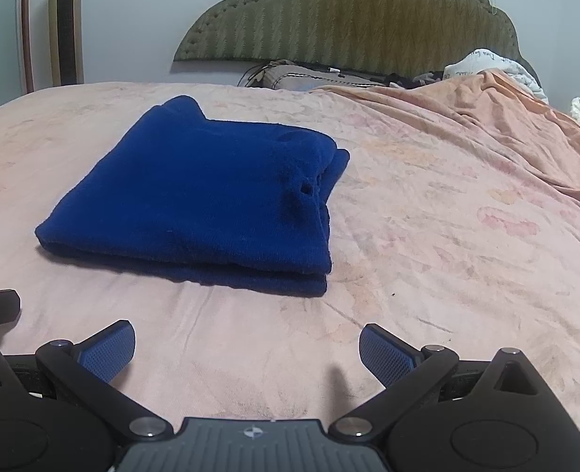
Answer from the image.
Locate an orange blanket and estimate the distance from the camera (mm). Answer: (468, 125), 584 millimetres
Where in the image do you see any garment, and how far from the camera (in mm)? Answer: (200, 200), 248 millimetres
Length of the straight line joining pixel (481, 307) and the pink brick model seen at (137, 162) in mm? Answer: I don't see the pink brick model anywhere in the frame.
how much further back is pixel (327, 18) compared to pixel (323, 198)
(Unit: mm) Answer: Around 1020 millimetres.
